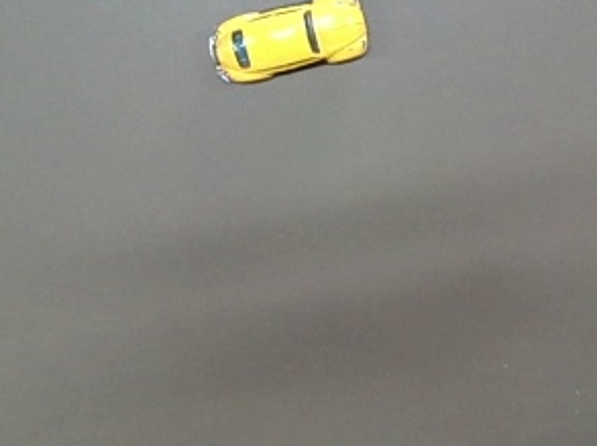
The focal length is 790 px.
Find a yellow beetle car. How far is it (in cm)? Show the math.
Pixel: (265, 43)
Opposite edges: (213, 58), (363, 20)
Size in the image = √((363 − 213)² + (58 − 20)²) = 155 px
Actual size ≈ 10.9 cm
Distance from the camera = focal length × actual size ÷ size in the image = 790 × 10.9 ÷ 155 = 55.6 cm
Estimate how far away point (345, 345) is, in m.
0.608
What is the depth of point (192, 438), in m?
0.618
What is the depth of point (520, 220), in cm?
59.4
